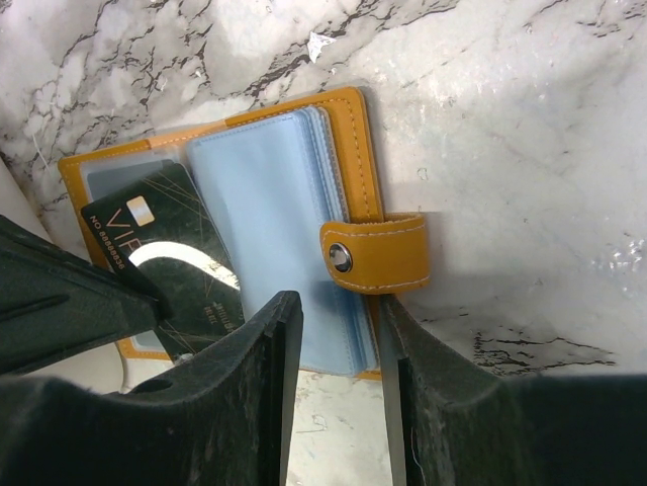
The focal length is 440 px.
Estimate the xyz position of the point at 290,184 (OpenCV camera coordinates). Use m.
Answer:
(-0.011, -0.019, 0.148)

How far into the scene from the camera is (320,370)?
0.167 m

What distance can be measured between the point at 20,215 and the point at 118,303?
13.4 centimetres

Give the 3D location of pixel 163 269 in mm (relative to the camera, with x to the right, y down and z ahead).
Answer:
(-67, 11, 189)

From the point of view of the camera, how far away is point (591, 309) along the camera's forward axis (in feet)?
0.385

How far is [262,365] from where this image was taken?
0.303ft

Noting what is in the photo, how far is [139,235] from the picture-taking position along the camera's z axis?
7.39 inches

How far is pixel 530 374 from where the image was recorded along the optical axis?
0.132 metres

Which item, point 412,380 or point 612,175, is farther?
point 612,175

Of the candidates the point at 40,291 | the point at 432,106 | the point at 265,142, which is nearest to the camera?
the point at 432,106

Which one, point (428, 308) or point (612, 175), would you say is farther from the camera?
point (428, 308)

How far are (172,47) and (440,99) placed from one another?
0.114 metres

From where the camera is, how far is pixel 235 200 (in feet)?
0.540

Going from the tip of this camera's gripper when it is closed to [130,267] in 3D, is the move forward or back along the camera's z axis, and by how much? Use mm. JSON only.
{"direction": "forward", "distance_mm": 45}

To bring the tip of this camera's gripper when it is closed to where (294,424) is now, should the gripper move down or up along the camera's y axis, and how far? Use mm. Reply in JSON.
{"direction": "down", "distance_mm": 63}

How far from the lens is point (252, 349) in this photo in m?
0.094

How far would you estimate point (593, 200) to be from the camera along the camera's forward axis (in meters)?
0.110

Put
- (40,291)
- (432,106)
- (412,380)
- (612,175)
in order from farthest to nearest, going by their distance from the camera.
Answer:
(40,291)
(432,106)
(612,175)
(412,380)

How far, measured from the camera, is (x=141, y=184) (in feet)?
0.596

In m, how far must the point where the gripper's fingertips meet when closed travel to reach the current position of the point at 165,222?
0.081

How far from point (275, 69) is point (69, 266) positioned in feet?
0.378

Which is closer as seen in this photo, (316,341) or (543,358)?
(543,358)

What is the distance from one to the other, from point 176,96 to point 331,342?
11.8cm

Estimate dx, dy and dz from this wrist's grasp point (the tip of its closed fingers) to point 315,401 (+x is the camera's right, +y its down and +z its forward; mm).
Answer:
(-8, 48, 39)

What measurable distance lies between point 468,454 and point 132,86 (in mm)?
204

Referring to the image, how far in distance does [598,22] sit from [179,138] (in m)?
0.146

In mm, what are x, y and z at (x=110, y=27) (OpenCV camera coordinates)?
(-92, -93, 196)
